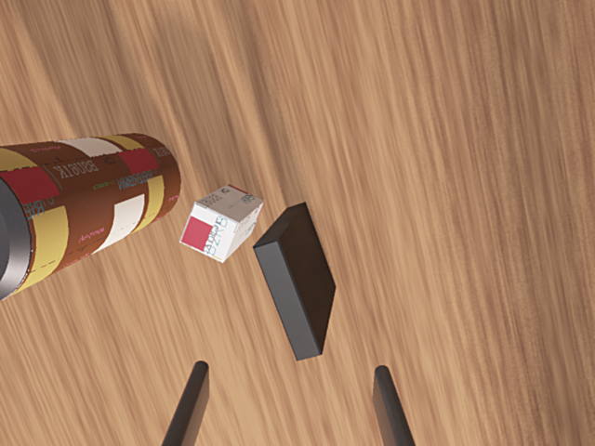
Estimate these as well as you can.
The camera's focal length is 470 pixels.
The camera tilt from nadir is 16 deg.
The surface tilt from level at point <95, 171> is 90 deg.
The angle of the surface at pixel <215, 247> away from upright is 90 deg.
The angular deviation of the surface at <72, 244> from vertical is 0 deg.
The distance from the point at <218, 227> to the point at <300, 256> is 41 mm.
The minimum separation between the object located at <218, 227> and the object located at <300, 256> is 13 mm.
